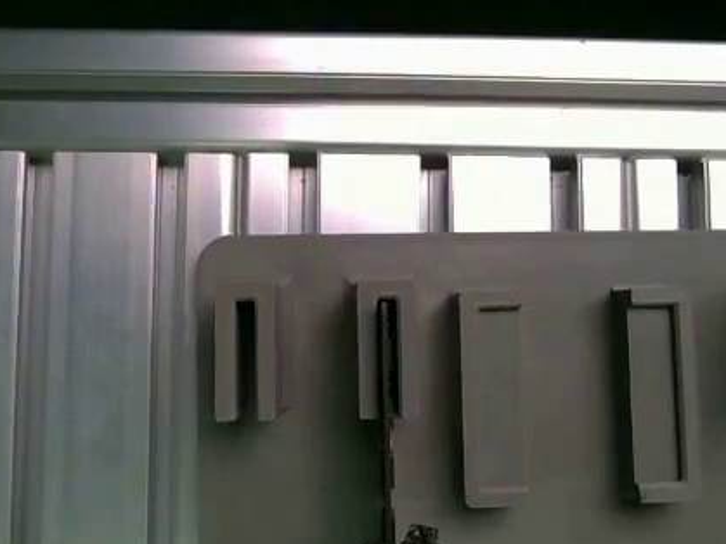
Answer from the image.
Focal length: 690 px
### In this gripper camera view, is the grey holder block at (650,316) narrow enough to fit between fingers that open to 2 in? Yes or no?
Yes

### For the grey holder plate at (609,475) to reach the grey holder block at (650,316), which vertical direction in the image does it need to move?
Up

